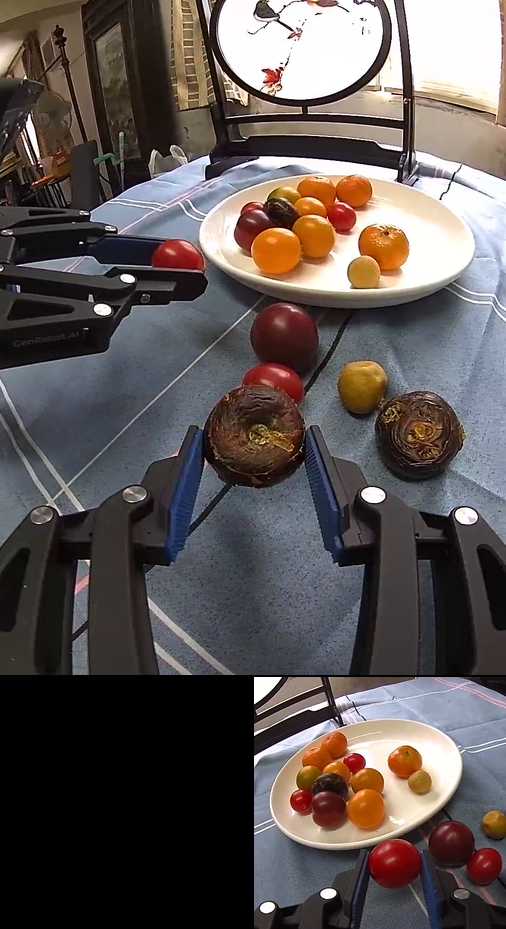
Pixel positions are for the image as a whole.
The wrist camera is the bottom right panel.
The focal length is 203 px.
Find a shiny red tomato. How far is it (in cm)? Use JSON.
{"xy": [395, 863], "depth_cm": 10.3}
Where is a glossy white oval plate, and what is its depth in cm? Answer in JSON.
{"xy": [429, 760], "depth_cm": 27.4}
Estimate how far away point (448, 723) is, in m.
0.37
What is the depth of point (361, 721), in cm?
43.7
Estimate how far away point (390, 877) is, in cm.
10.2
